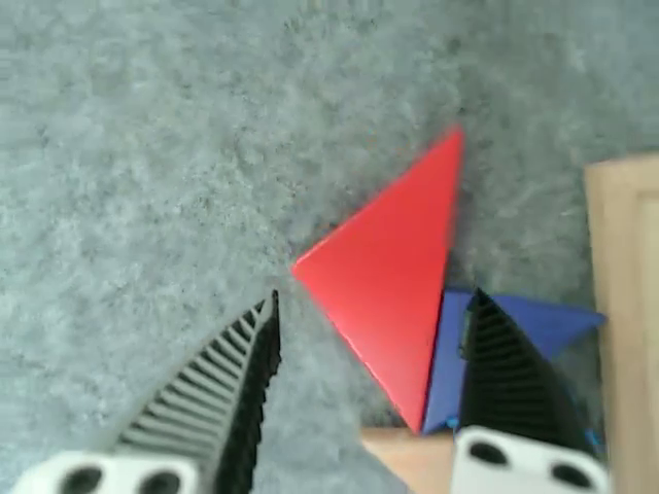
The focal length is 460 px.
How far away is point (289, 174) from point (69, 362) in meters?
0.11

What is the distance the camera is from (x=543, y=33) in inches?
5.61

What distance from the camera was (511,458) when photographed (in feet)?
0.24

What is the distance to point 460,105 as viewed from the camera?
0.483ft

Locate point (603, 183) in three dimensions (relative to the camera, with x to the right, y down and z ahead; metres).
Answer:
(0.084, -0.020, 0.142)

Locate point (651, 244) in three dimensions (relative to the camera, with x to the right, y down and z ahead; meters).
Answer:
(0.096, -0.001, 0.138)

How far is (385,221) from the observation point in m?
0.15

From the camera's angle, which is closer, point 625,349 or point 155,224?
point 625,349

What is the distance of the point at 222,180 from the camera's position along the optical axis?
0.16 m

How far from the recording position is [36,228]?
0.550 ft

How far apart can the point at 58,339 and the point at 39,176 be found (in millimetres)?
59

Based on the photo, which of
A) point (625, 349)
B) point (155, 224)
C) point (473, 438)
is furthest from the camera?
point (155, 224)

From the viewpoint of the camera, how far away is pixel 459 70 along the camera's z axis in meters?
0.15

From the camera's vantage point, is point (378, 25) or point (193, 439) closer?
point (193, 439)

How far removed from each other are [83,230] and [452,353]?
133 millimetres

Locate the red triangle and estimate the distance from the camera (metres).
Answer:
(397,272), 0.147 metres

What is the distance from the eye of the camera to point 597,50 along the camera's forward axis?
0.14 meters

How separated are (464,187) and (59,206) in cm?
14.0
